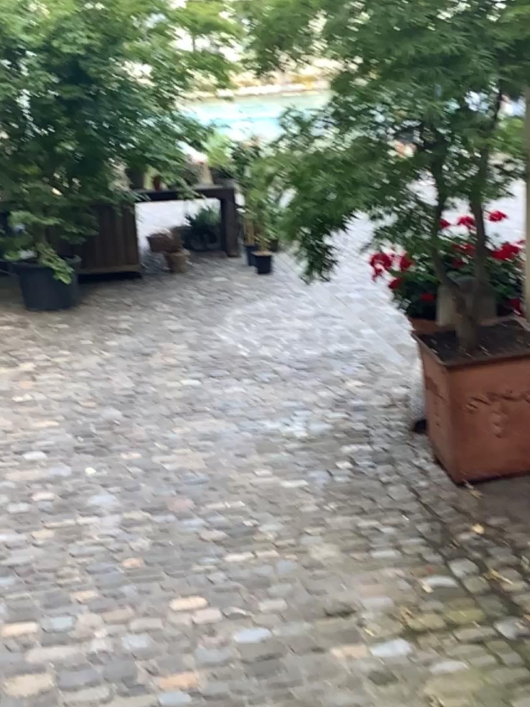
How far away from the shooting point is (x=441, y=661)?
9.54 ft

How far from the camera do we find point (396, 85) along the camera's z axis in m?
3.57

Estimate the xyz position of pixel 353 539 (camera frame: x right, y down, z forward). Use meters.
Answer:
(0.32, 0.67, 3.77)

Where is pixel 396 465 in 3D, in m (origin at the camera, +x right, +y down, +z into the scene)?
(0.58, 0.49, 4.54)

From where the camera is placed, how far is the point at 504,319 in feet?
14.9

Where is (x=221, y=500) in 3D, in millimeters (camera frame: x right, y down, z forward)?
(-174, 591, 4233)

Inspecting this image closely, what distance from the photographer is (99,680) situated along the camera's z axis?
2.94m

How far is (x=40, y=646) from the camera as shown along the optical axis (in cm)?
315

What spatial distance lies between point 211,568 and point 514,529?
3.60 ft

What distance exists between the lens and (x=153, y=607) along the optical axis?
11.0 feet

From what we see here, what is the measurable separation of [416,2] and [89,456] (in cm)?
258

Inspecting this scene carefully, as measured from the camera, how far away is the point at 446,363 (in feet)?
13.9

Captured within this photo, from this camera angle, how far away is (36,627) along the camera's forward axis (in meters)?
3.27

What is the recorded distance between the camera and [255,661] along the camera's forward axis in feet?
9.77
